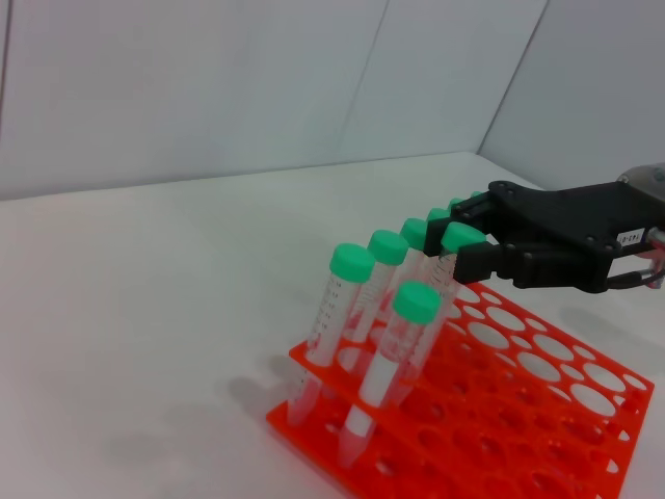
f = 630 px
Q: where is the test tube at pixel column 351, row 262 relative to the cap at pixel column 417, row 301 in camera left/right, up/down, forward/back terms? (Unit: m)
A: left 0.029, then up 0.018, then forward 0.019
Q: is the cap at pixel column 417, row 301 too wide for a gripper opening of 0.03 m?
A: No
